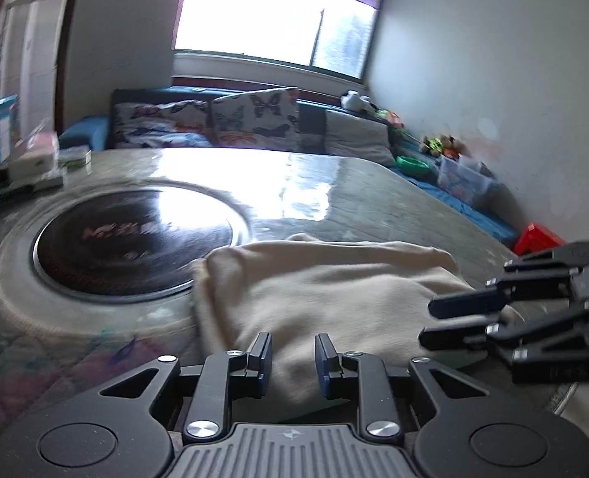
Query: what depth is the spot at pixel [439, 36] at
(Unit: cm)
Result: The camera is 214.8 centimetres from the spot at pixel [439, 36].
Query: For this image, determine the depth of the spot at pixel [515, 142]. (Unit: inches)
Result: Estimated at 68.4 inches.
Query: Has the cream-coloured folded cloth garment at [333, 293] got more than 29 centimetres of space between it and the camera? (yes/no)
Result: No
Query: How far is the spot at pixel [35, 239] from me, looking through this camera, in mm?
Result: It's about 252 millimetres away.
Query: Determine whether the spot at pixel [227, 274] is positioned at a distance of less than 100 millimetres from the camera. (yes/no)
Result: No
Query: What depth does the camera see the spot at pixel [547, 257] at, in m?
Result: Depth: 0.176 metres.
